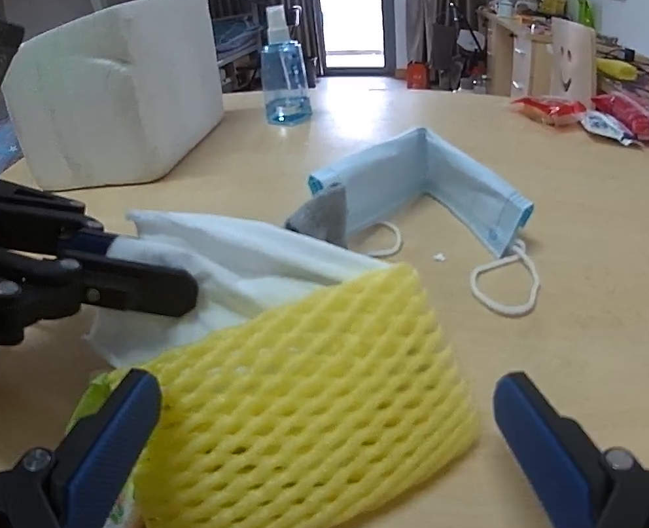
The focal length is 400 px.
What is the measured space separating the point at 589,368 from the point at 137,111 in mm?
342

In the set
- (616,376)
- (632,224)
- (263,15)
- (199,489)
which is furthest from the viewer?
(263,15)

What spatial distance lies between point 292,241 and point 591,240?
189mm

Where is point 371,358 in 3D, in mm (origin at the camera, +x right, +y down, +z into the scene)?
(14, 28, 117)

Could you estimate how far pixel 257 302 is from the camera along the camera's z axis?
13.9 centimetres

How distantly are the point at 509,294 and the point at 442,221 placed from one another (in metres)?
0.069

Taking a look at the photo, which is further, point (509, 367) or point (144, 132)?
point (144, 132)

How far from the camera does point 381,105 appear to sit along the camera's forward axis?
1.408 feet

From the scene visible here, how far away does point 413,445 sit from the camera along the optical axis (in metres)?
0.112

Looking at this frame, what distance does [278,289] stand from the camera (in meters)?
0.144

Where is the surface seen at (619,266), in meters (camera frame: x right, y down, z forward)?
(0.174, 0.002, 0.191)

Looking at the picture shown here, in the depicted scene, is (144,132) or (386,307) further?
(144,132)

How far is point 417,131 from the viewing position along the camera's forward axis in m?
0.233

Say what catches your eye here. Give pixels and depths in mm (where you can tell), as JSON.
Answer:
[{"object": "blue face mask", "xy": [431, 179], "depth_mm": 248}, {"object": "yellow foam net", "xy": [320, 428]}, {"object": "white foam box", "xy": [123, 114], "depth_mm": 277}, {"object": "small printed packet", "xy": [110, 527]}, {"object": "blue spray bottle", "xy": [285, 75], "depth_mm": 371}]

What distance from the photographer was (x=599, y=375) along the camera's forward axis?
14.1cm

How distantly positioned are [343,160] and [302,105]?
214 millimetres

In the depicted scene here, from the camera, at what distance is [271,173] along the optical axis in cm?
31.1

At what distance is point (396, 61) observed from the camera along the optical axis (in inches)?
130.34
